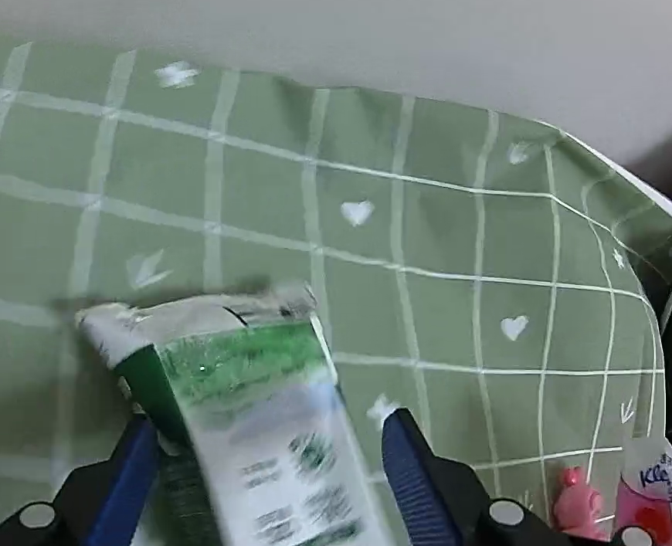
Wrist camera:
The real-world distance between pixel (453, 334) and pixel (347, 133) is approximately 11.5 centimetres.
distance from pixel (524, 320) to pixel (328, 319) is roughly 12.5 centimetres
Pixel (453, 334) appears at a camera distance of 23.7 centimetres.
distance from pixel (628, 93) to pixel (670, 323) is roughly 17.5 centimetres
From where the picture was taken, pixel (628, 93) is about 24.7 centimetres away.
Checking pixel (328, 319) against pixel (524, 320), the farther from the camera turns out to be pixel (524, 320).
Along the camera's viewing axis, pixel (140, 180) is 17.9 centimetres out.
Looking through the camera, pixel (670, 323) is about 30.2 centimetres away.
